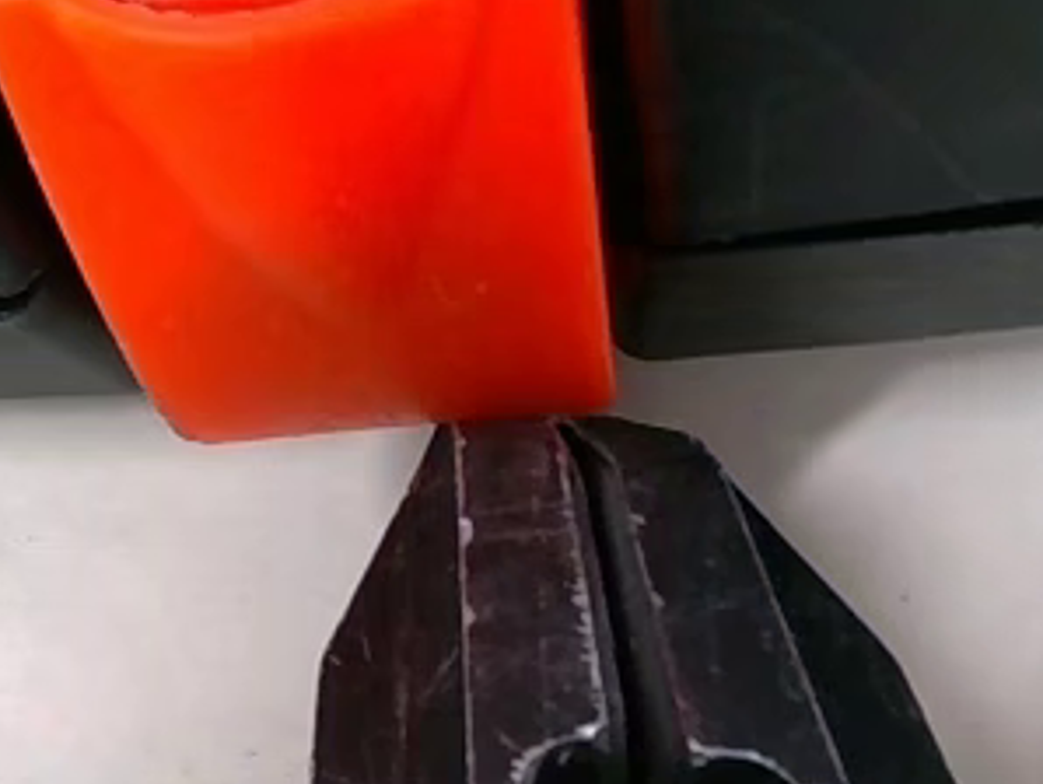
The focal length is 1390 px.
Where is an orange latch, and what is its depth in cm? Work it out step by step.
Pixel: (316, 159)
Endpoints: (28, 155), (586, 108)
Size in pixels = √((586 - 28)² + (155 - 108)²) = 560 px
True size ≈ 2.7 cm
Distance = focal length × true size / size in pixels = 1390 × 2.7 / 560 = 6.7 cm
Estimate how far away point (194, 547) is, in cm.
10.9
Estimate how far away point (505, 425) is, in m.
0.081
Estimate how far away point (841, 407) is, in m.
0.103
